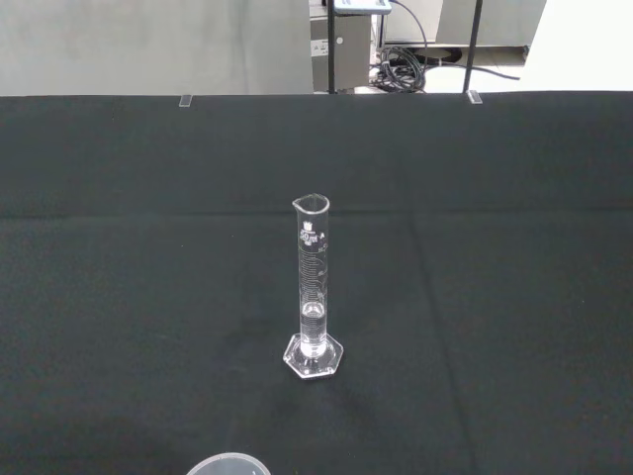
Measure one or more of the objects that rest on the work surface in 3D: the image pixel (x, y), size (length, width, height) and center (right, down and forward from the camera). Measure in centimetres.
clear glass graduated cylinder: [312, 352], [5.5, 4.0, 19.6], [-0.3, 5.3, 55.6] cm

